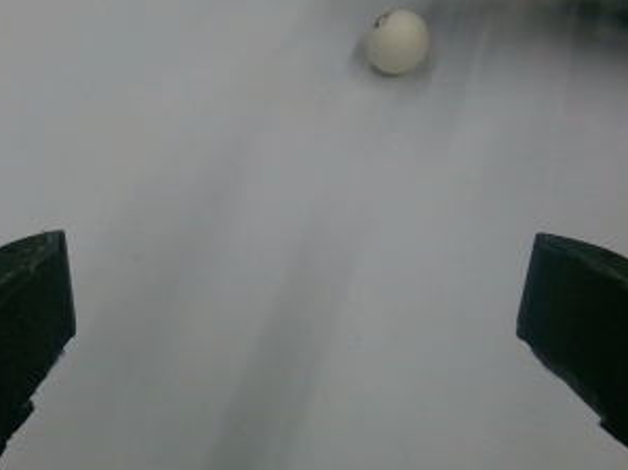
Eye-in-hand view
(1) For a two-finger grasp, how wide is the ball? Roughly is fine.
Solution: approximately 40 mm
